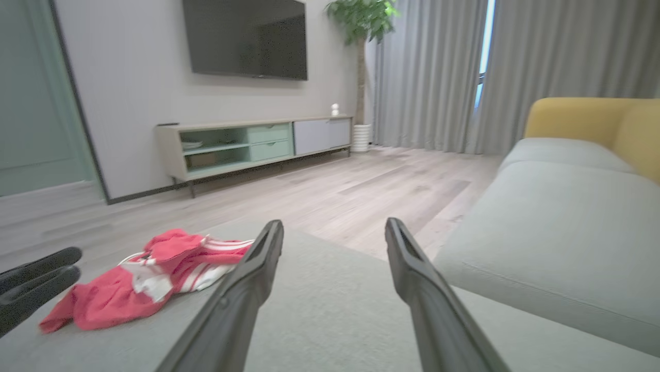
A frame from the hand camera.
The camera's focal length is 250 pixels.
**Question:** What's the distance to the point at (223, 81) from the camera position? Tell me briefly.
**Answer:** The depth is 2.10 m.

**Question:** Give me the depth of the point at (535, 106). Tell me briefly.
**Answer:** Maybe 2.09 m.

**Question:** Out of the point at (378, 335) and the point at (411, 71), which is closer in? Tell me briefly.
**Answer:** Going with the point at (378, 335).

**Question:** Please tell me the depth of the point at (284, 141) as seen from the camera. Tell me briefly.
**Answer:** About 2.32 m.

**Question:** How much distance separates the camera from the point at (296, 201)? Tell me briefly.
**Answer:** About 1.74 m from the camera.

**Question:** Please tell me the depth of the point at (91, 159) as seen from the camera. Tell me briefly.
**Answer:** About 1.60 m from the camera.

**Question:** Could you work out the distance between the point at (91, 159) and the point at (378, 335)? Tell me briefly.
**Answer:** The distance is about 2.12 m.

